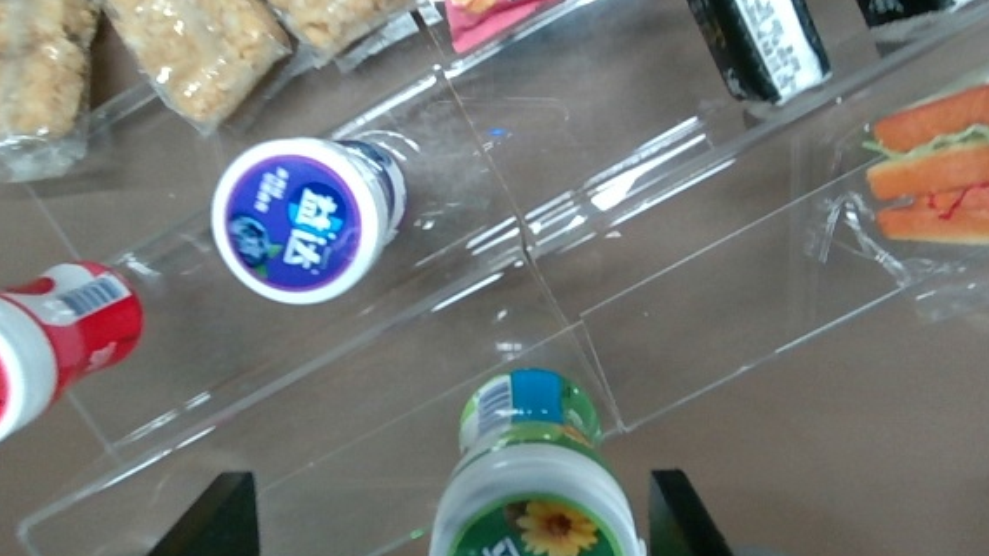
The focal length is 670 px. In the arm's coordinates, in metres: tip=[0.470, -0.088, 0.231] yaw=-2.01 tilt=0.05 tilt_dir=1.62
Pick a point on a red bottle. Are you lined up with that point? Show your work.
Red bottle: pixel (16, 353)
Where the gripper would land: (504, 276)
Offset right in the image ~ -0.160 m
Offset up in the image ~ 0.009 m, ignoring height (the point only appears below the landing spot because of the viewpoint)
Image right, in the arm's axes = (cos(yaw), sin(yaw)) = (cos(-2.01), sin(-2.01)) = (-0.425, -0.905)
Image up, in the arm's axes = (-sin(yaw), cos(yaw)) = (0.905, -0.425)
Move = offset right * image right + offset up * image up = -0.160 * (-0.425, -0.905) + 0.009 * (0.905, -0.425) = (0.076, 0.141) m
Target = tip + move = (0.470, -0.088) + (0.076, 0.141) = (0.546, 0.053) m
Length of the move = sqrt(0.076**2 + 0.141**2) = 0.160 m
Lined up (within 0.02 m)? 0.160 >= 0.02, so no
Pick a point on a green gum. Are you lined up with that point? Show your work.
Green gum: pixel (536, 539)
Where the gripper would land: (504, 276)
Offset right in the image ~ 0.017 m
Offset up in the image ~ -0.021 m
Image right, in the arm's axes = (cos(yaw), sin(yaw)) = (cos(-2.01), sin(-2.01)) = (-0.425, -0.905)
Image up, in the arm's axes = (-sin(yaw), cos(yaw)) = (0.905, -0.425)
Move = offset right * image right + offset up * image up = 0.017 * (-0.425, -0.905) + (-0.021) * (0.905, -0.425) = (-0.026, -0.006) m
Target = tip + move = (0.470, -0.088) + (-0.026, -0.006) = (0.444, -0.094) m
Length of the move = sqrt((-0.026)**2 + (-0.006)**2) = 0.027 m
Lined up (within 0.02 m)? 0.027 >= 0.02, so no
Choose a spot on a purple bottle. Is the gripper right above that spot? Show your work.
Purple bottle: pixel (306, 219)
Where the gripper would land: (504, 276)
Offset right in the image ~ -0.056 m
Offset up in the image ~ 0.053 m
Image right, in the arm's axes = (cos(yaw), sin(yaw)) = (cos(-2.01), sin(-2.01)) = (-0.425, -0.905)
Image up, in the arm's axes = (-sin(yaw), cos(yaw)) = (0.905, -0.425)
Move = offset right * image right + offset up * image up = -0.056 * (-0.425, -0.905) + 0.053 * (0.905, -0.425) = (0.072, 0.028) m
Target = tip + move = (0.470, -0.088) + (0.072, 0.028) = (0.542, -0.060) m
Length of the move = sqrt(0.072**2 + 0.028**2) = 0.077 m
Lined up (within 0.02 m)? 0.077 >= 0.02, so no
